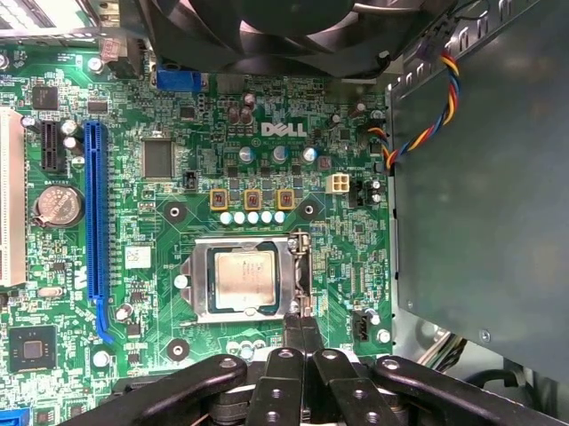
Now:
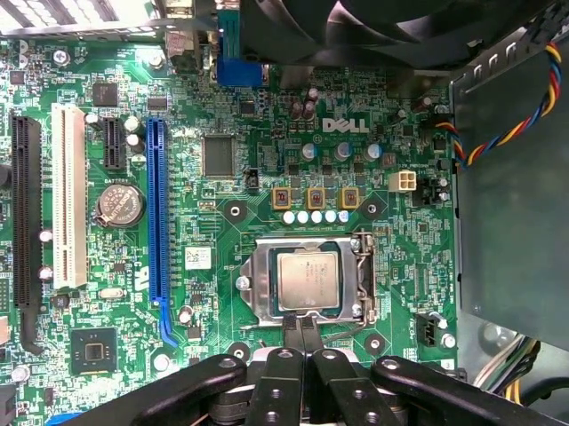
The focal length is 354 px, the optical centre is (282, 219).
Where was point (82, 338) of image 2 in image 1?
[20, 336]
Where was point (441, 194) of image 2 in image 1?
[374, 196]
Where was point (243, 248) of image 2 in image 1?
[182, 247]
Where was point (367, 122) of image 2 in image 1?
[305, 127]
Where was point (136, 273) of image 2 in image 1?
[76, 272]
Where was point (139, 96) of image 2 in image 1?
[79, 100]
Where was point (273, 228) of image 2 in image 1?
[212, 228]
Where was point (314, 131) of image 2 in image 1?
[253, 135]
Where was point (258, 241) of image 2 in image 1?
[197, 241]
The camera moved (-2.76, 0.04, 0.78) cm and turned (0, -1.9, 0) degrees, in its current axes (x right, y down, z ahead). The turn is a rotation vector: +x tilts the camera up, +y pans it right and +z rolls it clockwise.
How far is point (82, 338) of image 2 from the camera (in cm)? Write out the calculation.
Match in image 1: (20, 336)
Lens distortion: small
Without the rotation = (20, 336) rotated by (0, 1.9, 0) degrees = (38, 333)
Parallax in x = 38 - 82 = -44 px
Pixels from centre = 38 - 282 = -244 px
Depth = (focal length × move right - pixels from centre × move ahead) / parallax = (354 × (-2.76) - (-244) × 0.78) / (-44) = (-977.04 - (-190.32)) / (-44) = -786.72 / (-44) = 17.9 cm
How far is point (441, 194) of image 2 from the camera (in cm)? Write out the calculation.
Match in image 1: (374, 196)
Lens distortion: small
Without the rotation = (374, 196) rotated by (0, 1.9, 0) degrees = (387, 196)
Parallax in x = 387 - 441 = -54 px
Pixels from centre = 387 - 282 = 105 px
Depth = (focal length × move right - pixels from centre × move ahead) / parallax = (354 × (-2.76) - 105 × 0.78) / (-54) = (-977.04 - 81.9) / (-54) = -1058.94 / (-54) = 19.6 cm
